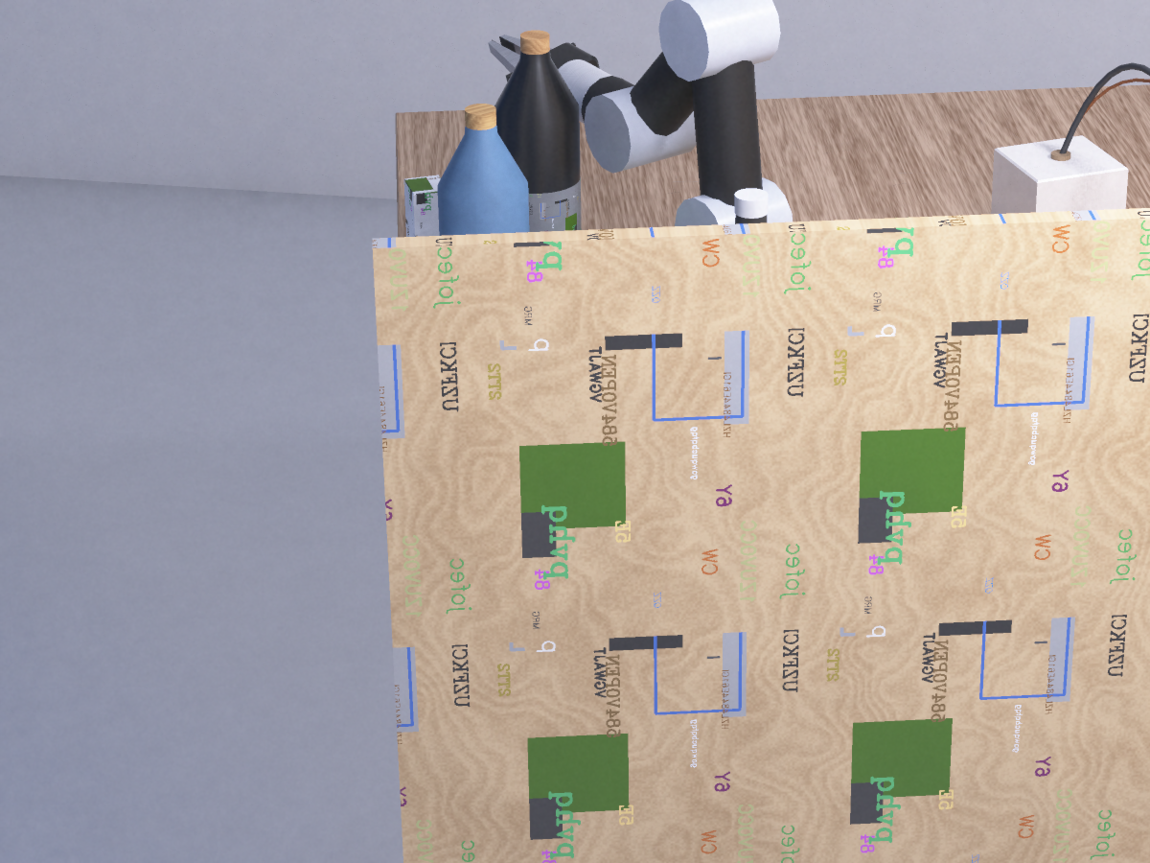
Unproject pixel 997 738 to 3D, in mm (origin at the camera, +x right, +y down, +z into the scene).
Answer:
(360, 262, 2599)

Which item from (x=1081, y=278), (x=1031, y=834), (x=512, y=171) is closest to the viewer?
(x=1081, y=278)

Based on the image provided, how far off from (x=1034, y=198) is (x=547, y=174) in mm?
537

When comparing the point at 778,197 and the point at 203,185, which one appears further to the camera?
the point at 203,185

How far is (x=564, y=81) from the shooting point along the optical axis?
3279 mm

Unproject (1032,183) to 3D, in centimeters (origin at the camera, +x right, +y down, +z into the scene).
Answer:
(49.0, -26.5, 326.5)

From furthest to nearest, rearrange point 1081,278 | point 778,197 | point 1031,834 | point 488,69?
point 488,69, point 778,197, point 1031,834, point 1081,278

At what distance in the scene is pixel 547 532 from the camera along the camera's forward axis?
8.148 feet

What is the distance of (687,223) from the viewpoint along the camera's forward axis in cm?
314.1

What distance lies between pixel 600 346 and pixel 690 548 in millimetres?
198

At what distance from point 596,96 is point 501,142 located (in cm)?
27.7

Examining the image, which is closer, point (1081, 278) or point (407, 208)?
point (1081, 278)

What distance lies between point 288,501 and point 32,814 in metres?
0.854

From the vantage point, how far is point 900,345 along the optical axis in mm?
2427

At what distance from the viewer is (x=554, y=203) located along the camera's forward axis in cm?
314.8

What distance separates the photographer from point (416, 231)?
3064 mm

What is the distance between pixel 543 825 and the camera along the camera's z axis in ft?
8.565

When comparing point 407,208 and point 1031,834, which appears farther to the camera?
point 407,208

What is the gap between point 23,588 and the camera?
4.276 meters

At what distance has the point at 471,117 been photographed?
2912 mm

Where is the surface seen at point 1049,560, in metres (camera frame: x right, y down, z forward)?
(0.393, 0.107, 2.524)

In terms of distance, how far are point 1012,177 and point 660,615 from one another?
0.981m

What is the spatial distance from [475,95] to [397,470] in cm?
302.9
